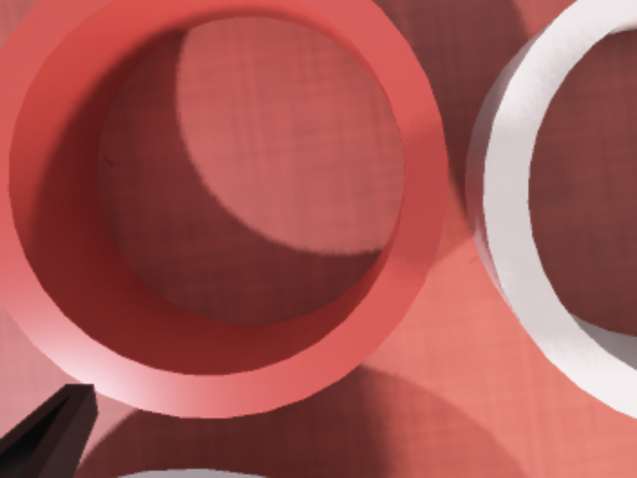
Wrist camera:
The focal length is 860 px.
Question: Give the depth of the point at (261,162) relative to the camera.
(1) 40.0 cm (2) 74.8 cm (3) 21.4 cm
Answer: 3

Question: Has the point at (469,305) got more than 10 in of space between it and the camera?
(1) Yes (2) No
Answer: 2

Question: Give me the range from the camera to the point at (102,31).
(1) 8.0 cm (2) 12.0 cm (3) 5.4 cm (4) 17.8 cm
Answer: 4

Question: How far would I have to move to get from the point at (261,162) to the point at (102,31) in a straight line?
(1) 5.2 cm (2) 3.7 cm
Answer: 1

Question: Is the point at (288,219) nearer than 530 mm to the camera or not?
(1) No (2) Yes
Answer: 2

